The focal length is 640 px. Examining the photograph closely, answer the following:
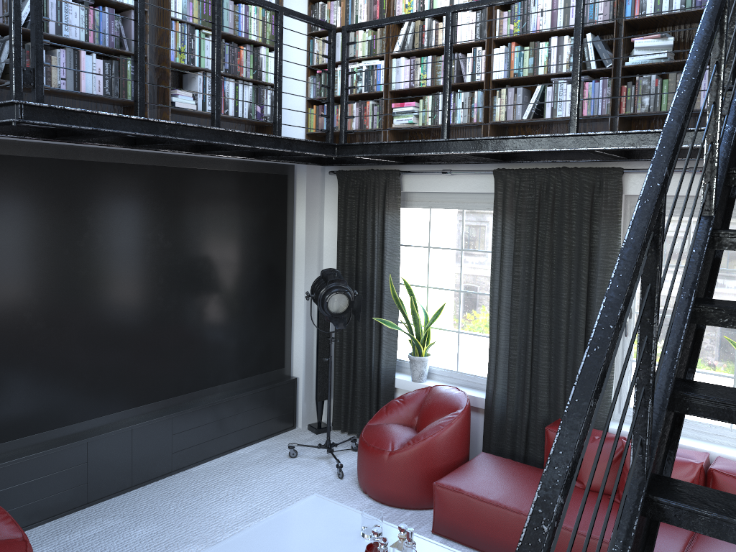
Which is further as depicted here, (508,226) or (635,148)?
(508,226)

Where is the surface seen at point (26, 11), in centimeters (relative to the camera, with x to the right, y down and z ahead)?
(-188, -132, 351)

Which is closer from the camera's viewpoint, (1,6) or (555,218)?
(1,6)

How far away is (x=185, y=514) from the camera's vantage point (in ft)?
13.9

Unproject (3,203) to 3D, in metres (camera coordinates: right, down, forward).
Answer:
(-2.19, -0.28, 3.83)

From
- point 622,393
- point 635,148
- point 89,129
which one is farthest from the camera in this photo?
point 622,393

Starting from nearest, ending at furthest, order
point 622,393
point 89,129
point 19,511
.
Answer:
point 89,129 → point 19,511 → point 622,393

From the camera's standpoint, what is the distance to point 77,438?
426cm

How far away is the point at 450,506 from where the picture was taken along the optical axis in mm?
3970

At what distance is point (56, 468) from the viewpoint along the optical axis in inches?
162

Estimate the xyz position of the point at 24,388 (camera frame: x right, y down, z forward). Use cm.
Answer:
(-216, 87, 400)

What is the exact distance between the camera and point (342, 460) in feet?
17.1

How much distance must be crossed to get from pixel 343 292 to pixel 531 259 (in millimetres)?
1389

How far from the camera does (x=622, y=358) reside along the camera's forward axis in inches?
176

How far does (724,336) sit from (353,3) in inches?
147

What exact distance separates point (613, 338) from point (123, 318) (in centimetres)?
410

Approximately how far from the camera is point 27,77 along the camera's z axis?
9.52ft

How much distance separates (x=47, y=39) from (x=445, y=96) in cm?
238

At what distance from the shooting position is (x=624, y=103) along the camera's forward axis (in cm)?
402

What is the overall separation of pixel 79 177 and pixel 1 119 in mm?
1254

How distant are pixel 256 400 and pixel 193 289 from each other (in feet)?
3.88

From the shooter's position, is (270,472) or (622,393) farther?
(270,472)

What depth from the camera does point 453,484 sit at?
4.02 meters
